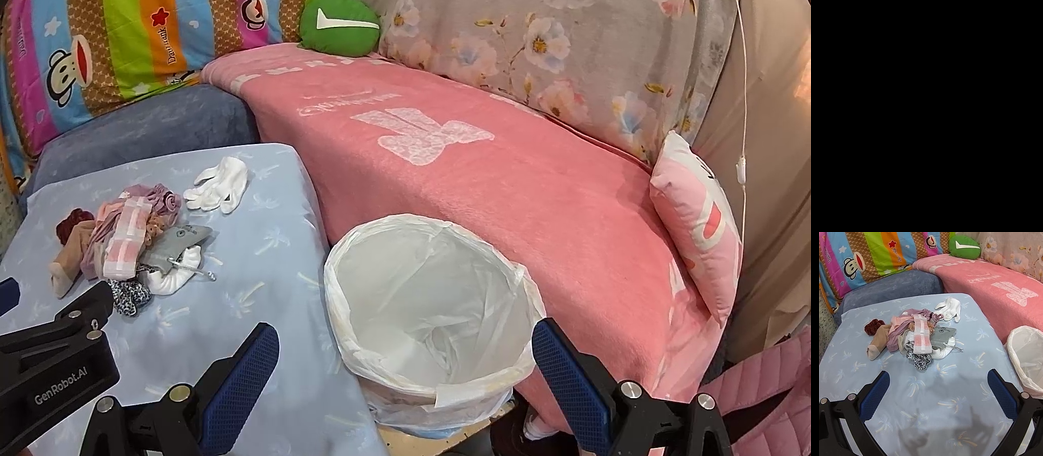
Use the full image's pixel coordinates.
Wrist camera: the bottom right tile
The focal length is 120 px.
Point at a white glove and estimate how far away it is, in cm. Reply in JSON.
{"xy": [950, 309], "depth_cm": 41.7}
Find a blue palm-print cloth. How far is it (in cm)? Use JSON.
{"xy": [858, 365], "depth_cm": 28.9}
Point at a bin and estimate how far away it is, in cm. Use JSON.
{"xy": [1035, 359], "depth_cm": 37.0}
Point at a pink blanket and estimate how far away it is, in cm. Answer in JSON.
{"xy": [1013, 302], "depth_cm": 40.9}
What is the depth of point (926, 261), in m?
0.92
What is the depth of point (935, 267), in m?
0.78
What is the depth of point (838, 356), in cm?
31.0
